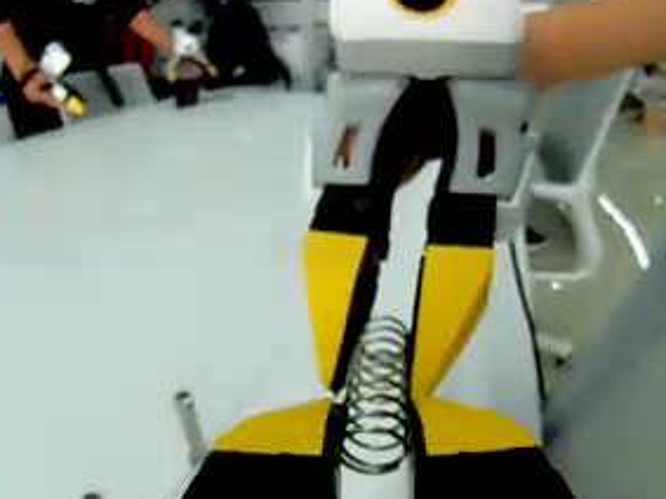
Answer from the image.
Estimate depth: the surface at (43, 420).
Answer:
Roughly 31.3 cm.
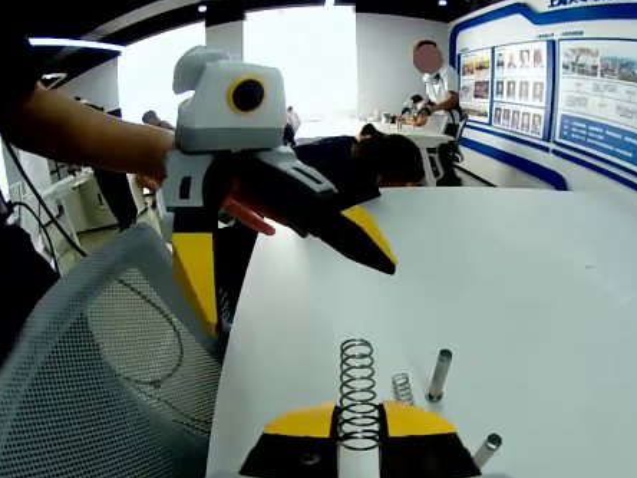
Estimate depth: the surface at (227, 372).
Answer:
Roughly 28.3 cm.
